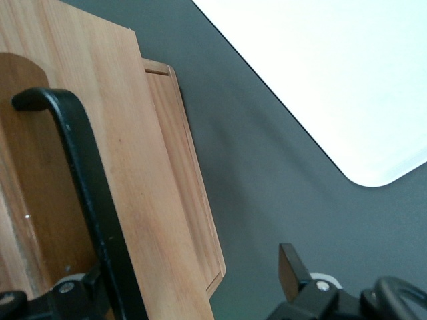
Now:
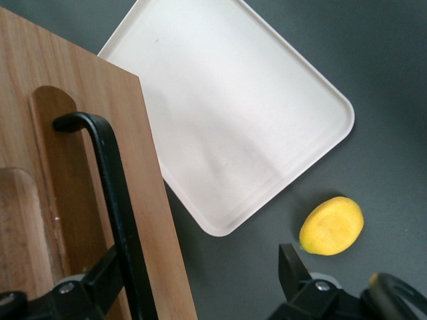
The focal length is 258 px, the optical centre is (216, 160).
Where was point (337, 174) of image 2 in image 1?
out of view
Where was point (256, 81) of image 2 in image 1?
out of view
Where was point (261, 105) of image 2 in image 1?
out of view
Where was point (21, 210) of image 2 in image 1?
out of view
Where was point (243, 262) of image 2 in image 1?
[399, 219]
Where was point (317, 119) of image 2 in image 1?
out of view
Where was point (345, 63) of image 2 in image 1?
out of view
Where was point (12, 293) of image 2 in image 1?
on the gripper
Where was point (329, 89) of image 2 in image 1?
out of view
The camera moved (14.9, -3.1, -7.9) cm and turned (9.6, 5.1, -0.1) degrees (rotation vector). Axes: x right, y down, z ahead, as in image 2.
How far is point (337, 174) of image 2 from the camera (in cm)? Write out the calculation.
Same point in image 1: out of view, so can't triangulate
Estimated depth ≈ 33.4 cm
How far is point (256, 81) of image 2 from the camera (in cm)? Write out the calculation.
Same point in image 1: out of view, so can't triangulate
Estimated depth ≈ 36.3 cm
